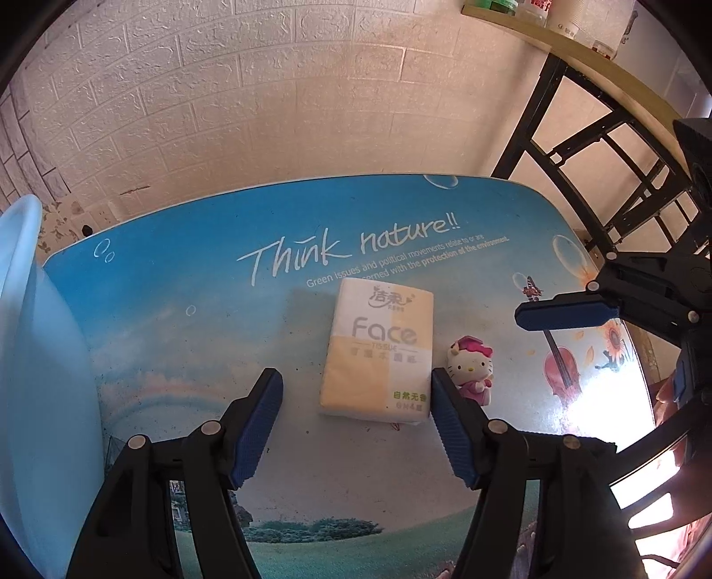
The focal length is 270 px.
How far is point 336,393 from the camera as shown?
0.105 metres

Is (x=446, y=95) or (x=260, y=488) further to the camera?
(x=446, y=95)

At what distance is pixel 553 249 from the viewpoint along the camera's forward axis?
0.637 feet

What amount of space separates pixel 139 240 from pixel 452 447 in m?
0.234

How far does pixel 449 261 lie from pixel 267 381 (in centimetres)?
13.2

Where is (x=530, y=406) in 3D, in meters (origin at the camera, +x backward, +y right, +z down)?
(-0.127, 0.102, 0.061)

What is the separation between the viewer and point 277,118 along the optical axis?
423 mm

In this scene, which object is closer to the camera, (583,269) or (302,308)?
(302,308)

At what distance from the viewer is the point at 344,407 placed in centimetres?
10.4

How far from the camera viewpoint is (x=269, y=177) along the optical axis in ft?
1.781

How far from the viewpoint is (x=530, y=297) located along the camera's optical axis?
0.166 m

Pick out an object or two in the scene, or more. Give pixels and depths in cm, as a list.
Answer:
- tissue pack (378,352): 11.4 cm
- white embossed brick-pattern wall (267,89): 36.3 cm

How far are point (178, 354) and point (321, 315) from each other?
83 millimetres

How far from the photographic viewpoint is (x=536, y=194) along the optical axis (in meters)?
0.231

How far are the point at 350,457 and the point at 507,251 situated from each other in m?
0.176

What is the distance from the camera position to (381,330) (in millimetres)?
119

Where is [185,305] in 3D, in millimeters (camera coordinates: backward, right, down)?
(-138, -99, 2)

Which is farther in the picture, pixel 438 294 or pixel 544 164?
pixel 544 164
